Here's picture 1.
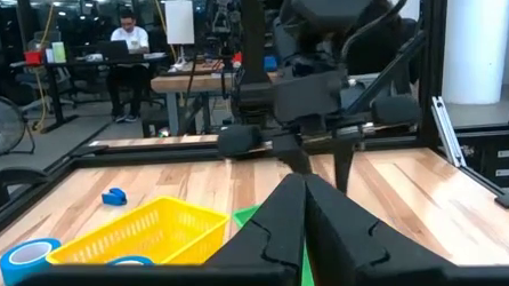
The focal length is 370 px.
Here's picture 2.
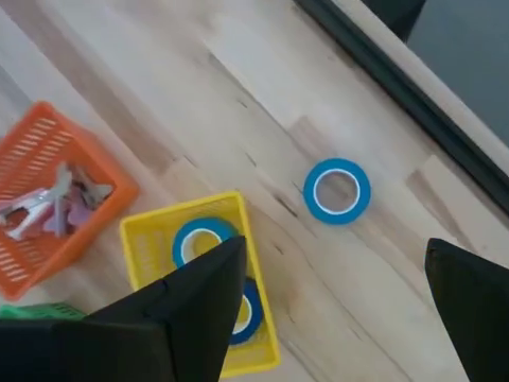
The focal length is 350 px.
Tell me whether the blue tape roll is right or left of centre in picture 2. right
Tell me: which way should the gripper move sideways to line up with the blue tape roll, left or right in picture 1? left
